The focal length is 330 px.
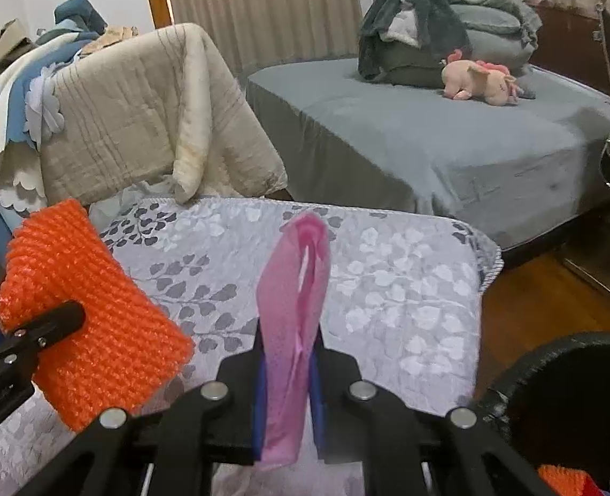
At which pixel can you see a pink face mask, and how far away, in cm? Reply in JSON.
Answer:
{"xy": [294, 305], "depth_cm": 9.2}

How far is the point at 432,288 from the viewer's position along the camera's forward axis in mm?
316

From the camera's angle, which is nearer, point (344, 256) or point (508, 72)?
point (344, 256)

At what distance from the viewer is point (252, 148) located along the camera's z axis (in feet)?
2.11

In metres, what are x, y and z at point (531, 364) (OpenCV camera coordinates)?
(0.190, 0.096, 0.211)

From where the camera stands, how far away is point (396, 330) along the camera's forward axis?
285 mm

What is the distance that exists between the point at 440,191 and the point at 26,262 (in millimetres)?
672

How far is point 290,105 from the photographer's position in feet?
4.01

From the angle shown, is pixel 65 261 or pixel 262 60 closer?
pixel 65 261

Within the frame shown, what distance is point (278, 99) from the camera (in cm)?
135.8

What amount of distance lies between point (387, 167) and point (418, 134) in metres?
0.15

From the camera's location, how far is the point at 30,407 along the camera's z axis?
0.24 metres

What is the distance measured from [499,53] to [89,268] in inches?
56.84

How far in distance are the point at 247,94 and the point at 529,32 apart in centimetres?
171.3

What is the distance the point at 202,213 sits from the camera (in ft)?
1.61

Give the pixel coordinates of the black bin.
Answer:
[607,353]

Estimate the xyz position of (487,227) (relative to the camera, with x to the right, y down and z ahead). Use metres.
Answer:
(0.462, -0.053, 0.737)

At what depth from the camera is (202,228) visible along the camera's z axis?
46.3 cm

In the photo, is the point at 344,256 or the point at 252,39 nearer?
the point at 344,256
